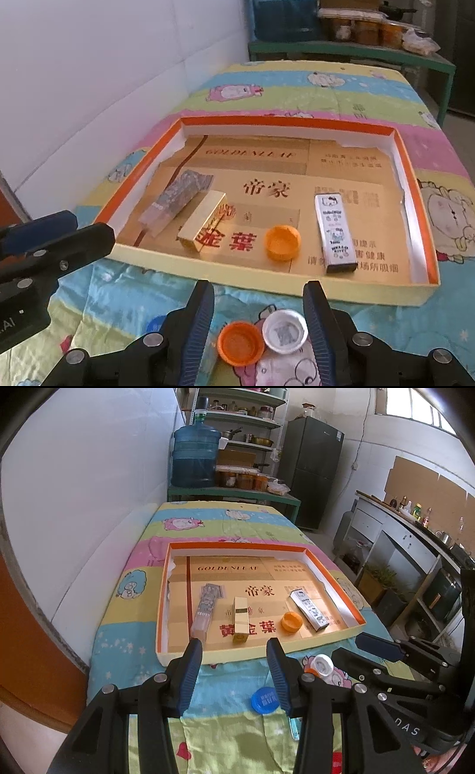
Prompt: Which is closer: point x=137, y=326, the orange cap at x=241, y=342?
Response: orange cap at x=241, y=342

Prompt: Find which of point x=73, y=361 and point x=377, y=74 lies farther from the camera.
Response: point x=377, y=74

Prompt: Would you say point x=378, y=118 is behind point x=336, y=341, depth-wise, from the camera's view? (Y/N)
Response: Y.

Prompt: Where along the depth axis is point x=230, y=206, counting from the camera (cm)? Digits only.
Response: 26.6

